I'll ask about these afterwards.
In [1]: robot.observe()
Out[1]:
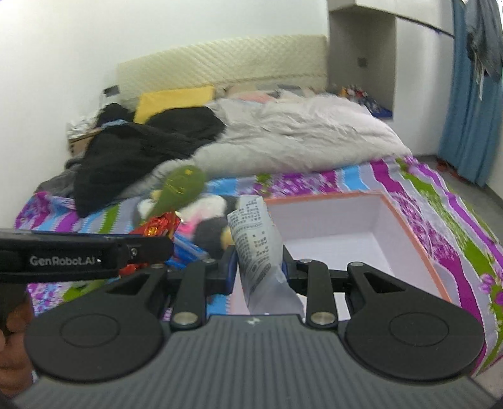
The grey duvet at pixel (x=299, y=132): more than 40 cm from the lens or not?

Yes

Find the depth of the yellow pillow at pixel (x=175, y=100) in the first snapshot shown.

163.6 cm.

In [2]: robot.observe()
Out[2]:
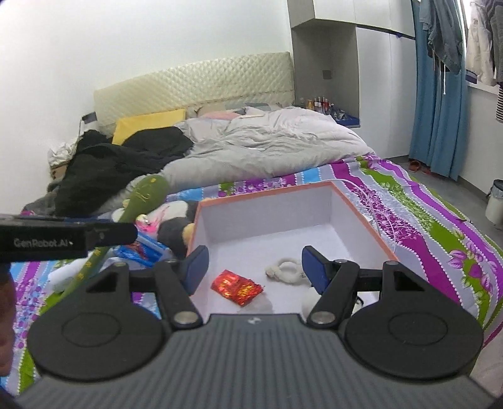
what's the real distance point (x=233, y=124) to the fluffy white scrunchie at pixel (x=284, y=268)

94.8 cm

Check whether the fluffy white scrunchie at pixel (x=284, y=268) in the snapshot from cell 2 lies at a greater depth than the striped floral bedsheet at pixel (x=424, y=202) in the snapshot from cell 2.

No

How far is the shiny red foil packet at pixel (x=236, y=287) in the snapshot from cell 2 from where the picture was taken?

The depth is 41.7 cm.

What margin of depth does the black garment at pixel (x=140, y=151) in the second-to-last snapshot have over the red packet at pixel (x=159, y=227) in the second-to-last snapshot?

Depth difference is 50.8 cm.

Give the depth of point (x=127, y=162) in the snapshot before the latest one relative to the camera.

The camera is 66.2 cm from point (x=127, y=162) in the snapshot before the latest one.

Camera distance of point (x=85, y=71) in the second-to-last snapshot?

Roughly 151.8 cm from the viewpoint.

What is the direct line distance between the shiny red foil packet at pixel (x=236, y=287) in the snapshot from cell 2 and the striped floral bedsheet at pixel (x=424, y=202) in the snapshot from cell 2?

Close to 59.8 cm.

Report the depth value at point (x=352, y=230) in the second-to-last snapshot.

That's 51.6 cm.

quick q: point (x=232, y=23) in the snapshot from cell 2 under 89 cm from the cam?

No

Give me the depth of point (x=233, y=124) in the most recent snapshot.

Roughly 122.1 cm from the viewpoint.

